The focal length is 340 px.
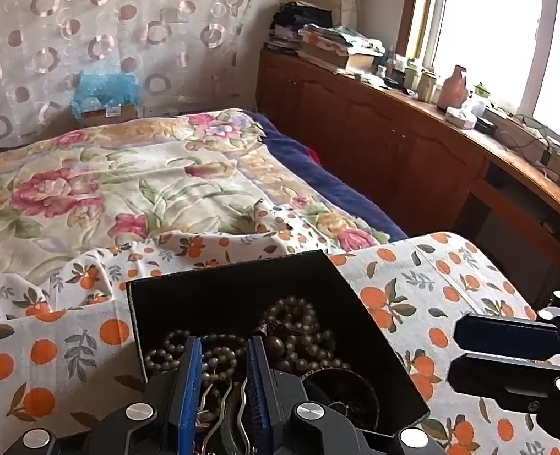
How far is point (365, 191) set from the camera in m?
1.615

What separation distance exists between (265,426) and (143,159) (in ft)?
3.419

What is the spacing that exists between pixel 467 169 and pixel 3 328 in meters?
1.380

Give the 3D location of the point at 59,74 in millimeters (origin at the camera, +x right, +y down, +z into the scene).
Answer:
(-1116, -862, 1392)

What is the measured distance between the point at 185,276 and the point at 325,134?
1680mm

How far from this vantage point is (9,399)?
0.138 meters

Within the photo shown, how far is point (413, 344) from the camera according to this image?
249mm

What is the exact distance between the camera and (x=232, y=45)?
184.5 centimetres

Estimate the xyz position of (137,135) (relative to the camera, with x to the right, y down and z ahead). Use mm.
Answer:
(-491, -340, 1100)

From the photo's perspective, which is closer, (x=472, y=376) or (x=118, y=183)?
(x=472, y=376)

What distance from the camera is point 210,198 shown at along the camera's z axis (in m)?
0.865

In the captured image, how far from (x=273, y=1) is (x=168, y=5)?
2.209 ft

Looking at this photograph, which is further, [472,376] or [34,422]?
[34,422]

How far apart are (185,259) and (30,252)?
35.0 centimetres

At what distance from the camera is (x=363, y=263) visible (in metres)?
0.311

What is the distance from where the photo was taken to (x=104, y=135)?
1.064 meters

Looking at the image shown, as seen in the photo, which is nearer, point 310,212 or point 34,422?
point 34,422

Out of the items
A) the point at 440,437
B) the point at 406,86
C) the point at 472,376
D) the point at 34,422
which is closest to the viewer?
the point at 472,376

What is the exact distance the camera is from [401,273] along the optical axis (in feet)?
1.035

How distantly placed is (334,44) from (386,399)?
1.704 meters

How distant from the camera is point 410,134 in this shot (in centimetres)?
133.4

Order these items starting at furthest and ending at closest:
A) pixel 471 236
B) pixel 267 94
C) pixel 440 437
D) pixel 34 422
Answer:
pixel 267 94 > pixel 471 236 > pixel 440 437 > pixel 34 422

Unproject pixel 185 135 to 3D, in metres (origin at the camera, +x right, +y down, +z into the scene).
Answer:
(-0.332, -0.343, 1.173)
